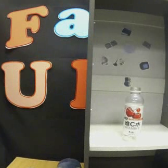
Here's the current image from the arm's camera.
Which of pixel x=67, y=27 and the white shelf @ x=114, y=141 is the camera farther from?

pixel x=67, y=27

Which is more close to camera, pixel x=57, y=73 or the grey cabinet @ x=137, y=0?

grey cabinet @ x=137, y=0

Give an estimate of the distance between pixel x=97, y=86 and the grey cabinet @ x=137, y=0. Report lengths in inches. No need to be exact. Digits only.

19

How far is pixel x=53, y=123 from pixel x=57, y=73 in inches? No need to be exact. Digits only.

14

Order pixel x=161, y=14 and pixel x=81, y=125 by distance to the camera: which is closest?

pixel x=161, y=14

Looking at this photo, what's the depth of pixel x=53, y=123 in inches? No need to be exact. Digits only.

38

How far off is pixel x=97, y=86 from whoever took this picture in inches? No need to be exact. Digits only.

31

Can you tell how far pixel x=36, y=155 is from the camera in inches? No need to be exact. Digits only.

39

